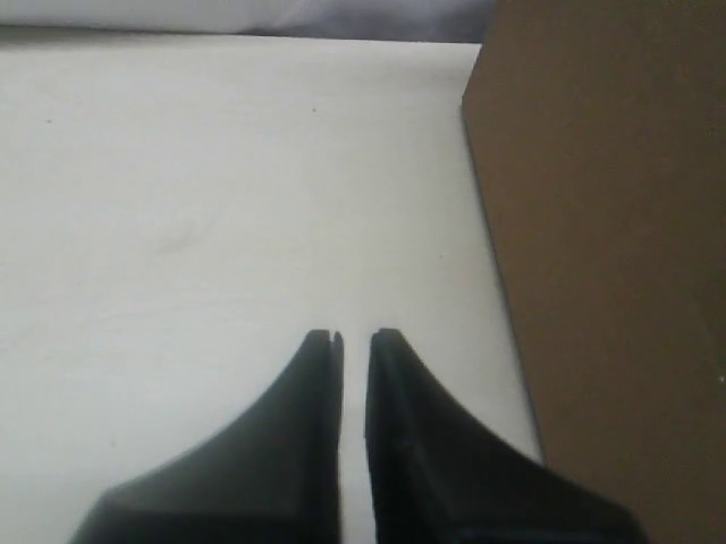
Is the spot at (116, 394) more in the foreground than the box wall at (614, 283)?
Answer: No
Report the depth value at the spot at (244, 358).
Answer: 0.219 m
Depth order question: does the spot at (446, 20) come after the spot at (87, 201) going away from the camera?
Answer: Yes
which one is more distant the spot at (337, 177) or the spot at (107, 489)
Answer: The spot at (337, 177)
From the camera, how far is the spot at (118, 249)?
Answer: 0.237 m
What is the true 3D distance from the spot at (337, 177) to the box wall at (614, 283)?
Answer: 0.137 m
